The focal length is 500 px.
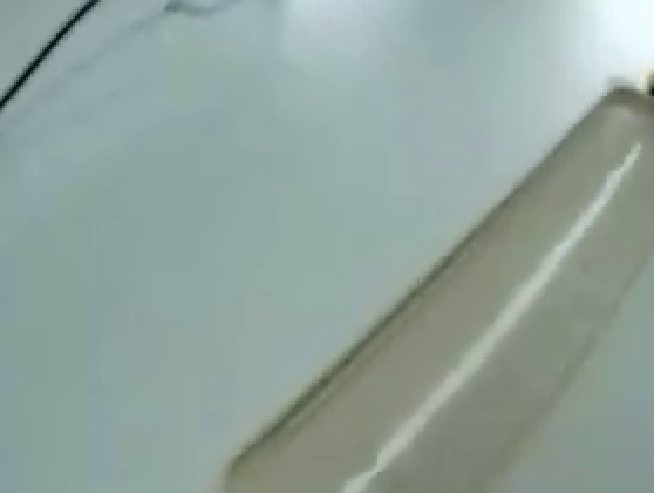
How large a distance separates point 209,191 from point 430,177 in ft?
0.287

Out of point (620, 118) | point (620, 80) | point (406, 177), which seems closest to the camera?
point (406, 177)

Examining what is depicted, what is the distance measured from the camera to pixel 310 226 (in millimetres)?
177

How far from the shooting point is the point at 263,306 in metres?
0.157

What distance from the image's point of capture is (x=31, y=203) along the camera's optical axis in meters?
0.202

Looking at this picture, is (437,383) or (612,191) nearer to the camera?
(437,383)

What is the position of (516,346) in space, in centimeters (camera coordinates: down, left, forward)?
(3.0, -5.9, 14.1)

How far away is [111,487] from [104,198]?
4.83 inches

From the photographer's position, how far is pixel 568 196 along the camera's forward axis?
18.2cm

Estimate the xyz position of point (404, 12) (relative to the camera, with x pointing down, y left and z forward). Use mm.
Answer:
(-155, -48, 294)

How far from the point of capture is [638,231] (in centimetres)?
16.9

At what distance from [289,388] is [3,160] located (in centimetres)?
21.5

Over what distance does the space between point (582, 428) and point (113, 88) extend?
0.283 meters

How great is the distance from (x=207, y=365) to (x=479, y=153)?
5.42 inches

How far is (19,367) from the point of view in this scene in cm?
14.7

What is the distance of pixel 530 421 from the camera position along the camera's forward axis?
0.412 ft

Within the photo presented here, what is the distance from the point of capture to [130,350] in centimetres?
14.9

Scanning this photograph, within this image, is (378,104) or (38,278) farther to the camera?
(378,104)

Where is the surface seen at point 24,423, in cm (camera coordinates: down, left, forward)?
(5.5, 10.3, 13.3)

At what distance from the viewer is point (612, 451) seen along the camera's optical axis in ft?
0.383

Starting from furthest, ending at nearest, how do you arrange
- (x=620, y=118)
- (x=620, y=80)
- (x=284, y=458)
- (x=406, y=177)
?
(x=620, y=80)
(x=620, y=118)
(x=406, y=177)
(x=284, y=458)

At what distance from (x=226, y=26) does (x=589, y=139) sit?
22.9 cm

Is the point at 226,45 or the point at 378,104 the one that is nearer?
the point at 378,104
